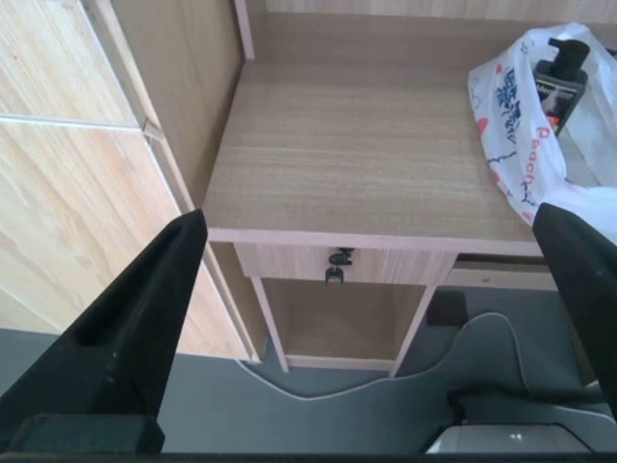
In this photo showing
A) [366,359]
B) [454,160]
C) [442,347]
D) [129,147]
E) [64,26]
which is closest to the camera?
[64,26]

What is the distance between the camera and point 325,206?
49.3cm

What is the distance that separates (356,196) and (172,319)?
1.345 feet

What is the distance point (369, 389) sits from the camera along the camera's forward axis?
1.026 meters

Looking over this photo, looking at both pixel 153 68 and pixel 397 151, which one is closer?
pixel 153 68

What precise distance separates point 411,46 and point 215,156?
355mm

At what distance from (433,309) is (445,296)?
2.39 inches

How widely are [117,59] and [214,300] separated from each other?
450 mm

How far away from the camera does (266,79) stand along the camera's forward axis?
0.632 meters

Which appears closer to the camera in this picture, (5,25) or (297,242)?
(5,25)

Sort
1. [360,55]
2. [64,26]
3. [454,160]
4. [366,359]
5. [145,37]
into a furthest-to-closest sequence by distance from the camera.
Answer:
[366,359] → [360,55] → [454,160] → [145,37] → [64,26]

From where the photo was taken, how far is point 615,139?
50.5 centimetres

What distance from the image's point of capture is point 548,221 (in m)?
0.122

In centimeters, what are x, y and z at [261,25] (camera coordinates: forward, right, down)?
(69.0, -7.6, -32.9)

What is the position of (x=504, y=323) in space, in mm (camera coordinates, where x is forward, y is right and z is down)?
(1106, 515, 243)

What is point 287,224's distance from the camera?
47.9cm

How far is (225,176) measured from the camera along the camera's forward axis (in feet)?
1.718

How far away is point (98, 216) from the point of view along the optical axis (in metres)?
0.558

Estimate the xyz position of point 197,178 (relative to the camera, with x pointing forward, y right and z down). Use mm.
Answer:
(542, -140, -66)

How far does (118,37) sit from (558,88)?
0.457 meters

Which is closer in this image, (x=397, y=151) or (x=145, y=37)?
(x=145, y=37)

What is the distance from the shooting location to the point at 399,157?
1.758 feet
